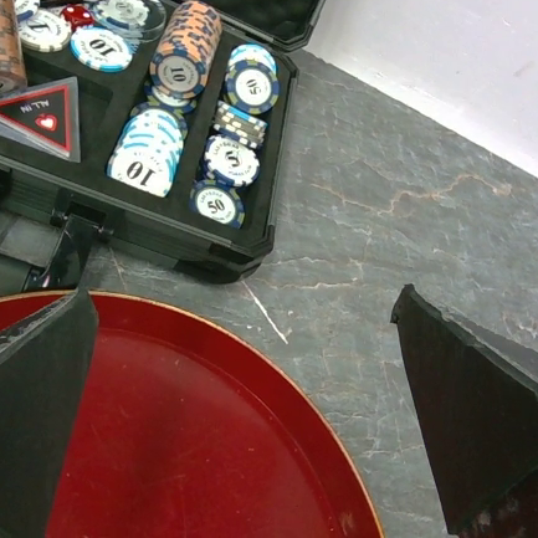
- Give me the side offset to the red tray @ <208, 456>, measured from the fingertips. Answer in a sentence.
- The left/right gap between the gripper fingers and the red tray @ <208, 456> measures 0.8 in left.
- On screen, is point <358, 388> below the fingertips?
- Yes.
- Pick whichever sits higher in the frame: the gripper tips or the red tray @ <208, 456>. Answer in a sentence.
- The gripper tips are higher in the frame.
